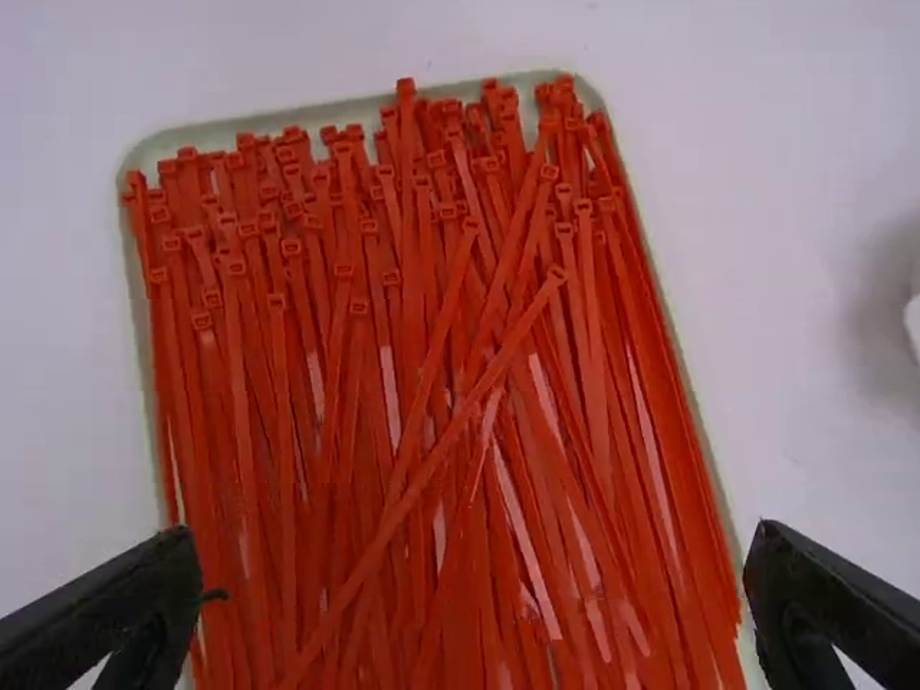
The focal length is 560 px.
Looking at the gripper, is the tray located at (137, 151) off to its left or its right?
Left
What is the depth gap between the gripper fingertips and the tray located at (137, 151), along the approach direction only? No need to be exact.
235 millimeters
How far do you have to raise or lower the gripper, in its own frame, to point straight at the tray located at (137, 151)? No need to be exact.
38 millimeters up
